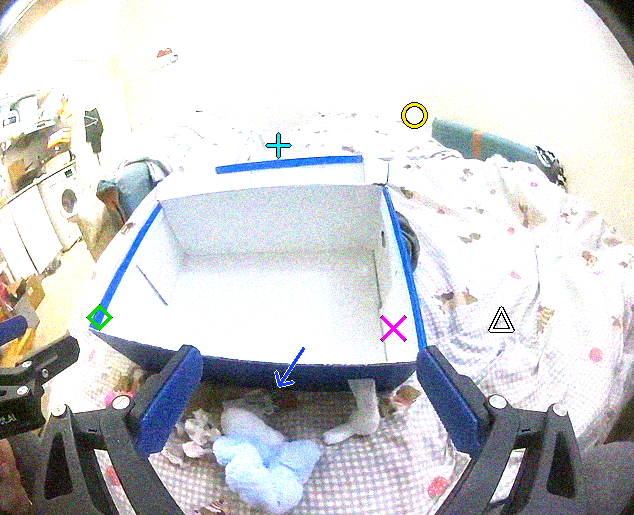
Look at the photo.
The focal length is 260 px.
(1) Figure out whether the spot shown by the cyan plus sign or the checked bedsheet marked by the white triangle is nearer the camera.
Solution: checked bedsheet marked by the white triangle
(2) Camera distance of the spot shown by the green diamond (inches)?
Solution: 8
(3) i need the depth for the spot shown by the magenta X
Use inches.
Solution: 11
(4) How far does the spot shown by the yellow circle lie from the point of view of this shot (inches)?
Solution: 65
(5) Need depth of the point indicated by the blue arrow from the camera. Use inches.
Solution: 9
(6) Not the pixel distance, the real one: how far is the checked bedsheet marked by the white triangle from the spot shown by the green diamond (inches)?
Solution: 21
